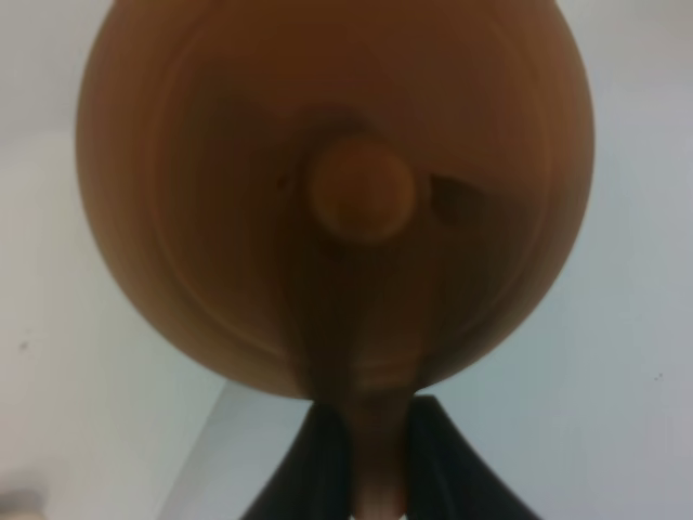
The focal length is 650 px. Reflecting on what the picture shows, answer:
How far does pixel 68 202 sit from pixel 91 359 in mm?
108

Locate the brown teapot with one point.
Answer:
[337, 195]

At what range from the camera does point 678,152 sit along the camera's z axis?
31.2 centimetres

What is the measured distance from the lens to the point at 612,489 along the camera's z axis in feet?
1.308

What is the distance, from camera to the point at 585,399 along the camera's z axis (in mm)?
372

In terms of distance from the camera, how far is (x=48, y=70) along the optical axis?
0.172 metres

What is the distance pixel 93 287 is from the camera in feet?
0.850

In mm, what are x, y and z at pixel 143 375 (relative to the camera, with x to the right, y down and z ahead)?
(-108, 60, 354)

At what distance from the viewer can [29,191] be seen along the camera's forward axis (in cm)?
19.6

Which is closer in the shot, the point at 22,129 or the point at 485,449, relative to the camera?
the point at 22,129

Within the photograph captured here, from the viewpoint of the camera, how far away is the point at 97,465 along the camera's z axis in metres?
0.385

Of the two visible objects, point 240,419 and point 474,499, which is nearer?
point 474,499

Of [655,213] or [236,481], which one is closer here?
[655,213]

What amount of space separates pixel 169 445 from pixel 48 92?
0.341 meters

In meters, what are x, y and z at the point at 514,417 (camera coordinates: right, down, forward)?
(0.097, 0.088, 0.375)

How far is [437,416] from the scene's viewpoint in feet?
0.352

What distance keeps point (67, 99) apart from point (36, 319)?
0.312ft

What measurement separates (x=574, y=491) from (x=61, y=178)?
341 millimetres
